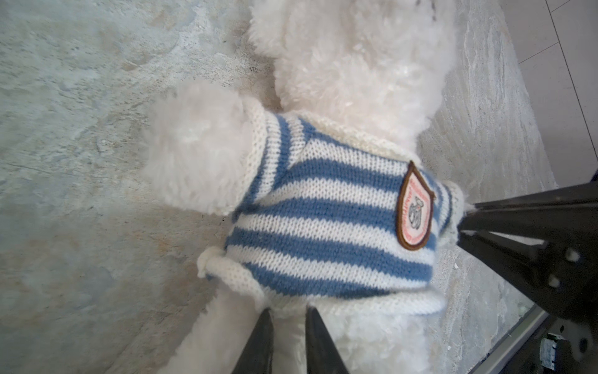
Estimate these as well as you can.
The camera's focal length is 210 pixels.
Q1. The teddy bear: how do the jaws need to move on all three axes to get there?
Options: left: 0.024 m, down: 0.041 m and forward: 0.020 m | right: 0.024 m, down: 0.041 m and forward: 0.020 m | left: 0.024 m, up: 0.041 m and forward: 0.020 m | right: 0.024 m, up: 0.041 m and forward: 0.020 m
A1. right: 0.024 m, up: 0.041 m and forward: 0.020 m

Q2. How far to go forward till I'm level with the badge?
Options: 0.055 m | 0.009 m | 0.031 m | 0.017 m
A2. 0.031 m

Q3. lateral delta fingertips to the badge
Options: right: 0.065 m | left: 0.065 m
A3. right: 0.065 m

